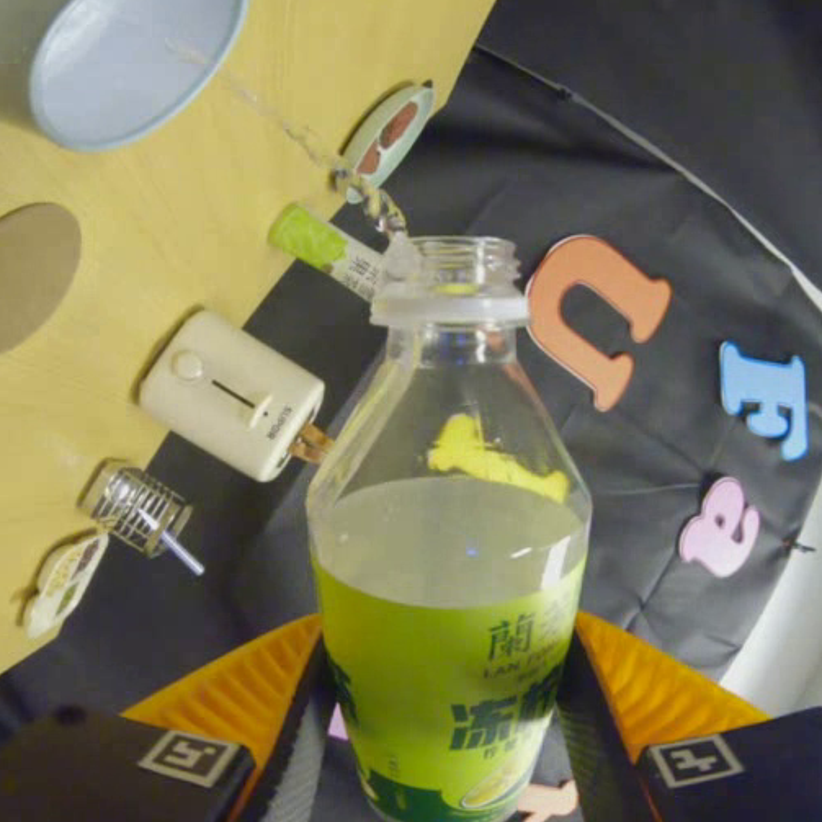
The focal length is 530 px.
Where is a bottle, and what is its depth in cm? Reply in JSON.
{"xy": [450, 538], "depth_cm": 9.2}
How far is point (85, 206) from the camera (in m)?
0.28
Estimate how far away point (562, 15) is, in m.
0.76
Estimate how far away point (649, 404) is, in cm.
100.5
